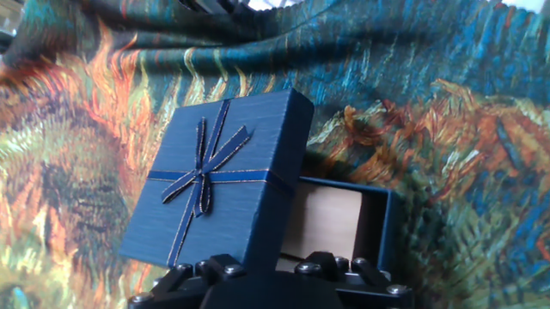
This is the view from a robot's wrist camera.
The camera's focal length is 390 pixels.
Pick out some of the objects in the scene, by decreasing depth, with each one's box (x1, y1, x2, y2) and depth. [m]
colorful painted cloth: [0, 0, 550, 309]; 0.337 m
blue gift box lid: [119, 90, 314, 270]; 0.298 m
open blue gift box: [279, 177, 401, 271]; 0.291 m

